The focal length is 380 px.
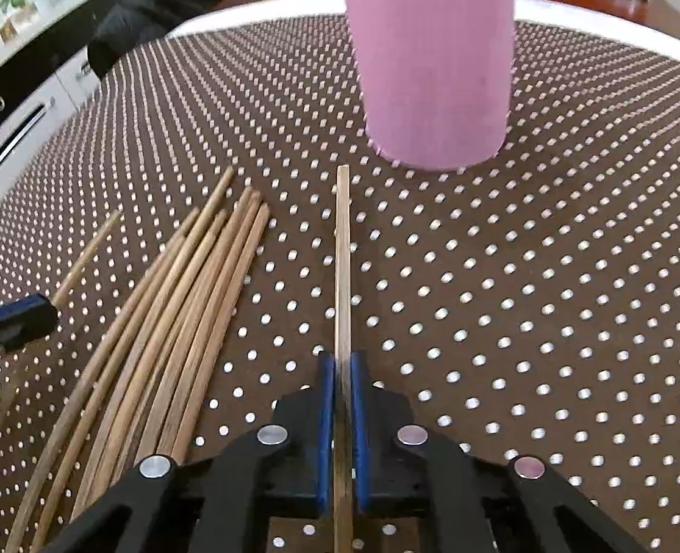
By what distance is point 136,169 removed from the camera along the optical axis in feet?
0.78

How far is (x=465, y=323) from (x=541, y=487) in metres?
0.09

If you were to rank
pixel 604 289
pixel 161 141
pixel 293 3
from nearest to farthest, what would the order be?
1. pixel 604 289
2. pixel 161 141
3. pixel 293 3

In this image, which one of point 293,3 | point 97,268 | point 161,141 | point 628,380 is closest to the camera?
point 628,380

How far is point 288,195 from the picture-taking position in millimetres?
193

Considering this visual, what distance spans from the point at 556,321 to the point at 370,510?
10.7 centimetres

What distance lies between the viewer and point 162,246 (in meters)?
0.19

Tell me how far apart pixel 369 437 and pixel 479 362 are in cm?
6.8

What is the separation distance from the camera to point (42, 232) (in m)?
0.23

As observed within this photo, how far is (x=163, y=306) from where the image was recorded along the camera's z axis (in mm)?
165

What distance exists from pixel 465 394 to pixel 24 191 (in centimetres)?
41.7

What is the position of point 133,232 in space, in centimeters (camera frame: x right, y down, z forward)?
(-12.5, -2.6, 20.3)

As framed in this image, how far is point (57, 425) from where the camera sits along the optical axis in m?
0.14

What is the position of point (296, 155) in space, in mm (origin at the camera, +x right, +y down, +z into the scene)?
(-25, -69, 208)

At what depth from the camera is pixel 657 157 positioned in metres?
0.16

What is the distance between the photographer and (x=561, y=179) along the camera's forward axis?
0.17 m

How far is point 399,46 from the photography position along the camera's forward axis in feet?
0.44

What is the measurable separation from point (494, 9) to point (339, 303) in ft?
0.44

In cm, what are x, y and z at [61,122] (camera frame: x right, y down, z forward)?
(-85.0, -46.3, 84.2)

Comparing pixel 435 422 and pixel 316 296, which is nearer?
pixel 435 422

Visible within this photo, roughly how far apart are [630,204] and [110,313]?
0.920 ft

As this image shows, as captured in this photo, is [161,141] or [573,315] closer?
[573,315]

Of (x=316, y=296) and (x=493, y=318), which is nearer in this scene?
(x=493, y=318)
